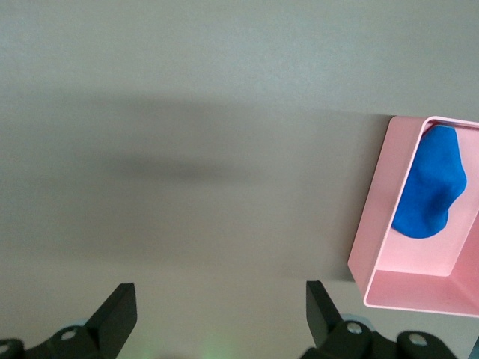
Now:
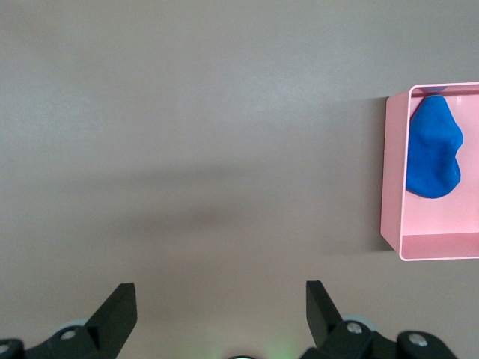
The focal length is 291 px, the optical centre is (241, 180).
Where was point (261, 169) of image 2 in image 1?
[227, 172]
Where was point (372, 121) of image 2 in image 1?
[368, 140]
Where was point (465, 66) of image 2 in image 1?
out of view
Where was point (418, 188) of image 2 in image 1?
[399, 225]
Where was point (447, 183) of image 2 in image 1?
[432, 227]
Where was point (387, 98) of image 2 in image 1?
[392, 117]
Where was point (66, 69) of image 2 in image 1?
out of view
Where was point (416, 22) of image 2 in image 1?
[451, 30]
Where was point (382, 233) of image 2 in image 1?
[348, 264]
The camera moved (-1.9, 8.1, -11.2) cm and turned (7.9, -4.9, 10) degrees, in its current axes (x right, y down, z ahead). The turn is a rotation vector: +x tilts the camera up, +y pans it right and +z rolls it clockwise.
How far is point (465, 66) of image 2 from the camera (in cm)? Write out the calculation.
In image 1: out of view, so can't triangulate
Estimated depth ≈ 57.2 cm
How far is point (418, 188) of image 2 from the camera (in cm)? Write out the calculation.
In image 1: (399, 225)
Lens distortion: small
Corrected for the turn = (399, 225) rotated by (-7.9, 4.9, -10) degrees = (447, 238)
Shift in y = 238 - 188 = 50 px
Pixels from centre = 238 - 180 = 58 px
Depth = (focal length · move down - pixels from centre · move ahead) / shift = (291 · 8.1 - 58 · (-11.2)) / 50 = (2357.1 - (-649.6)) / 50 = 3006.7 / 50 = 60.1 cm
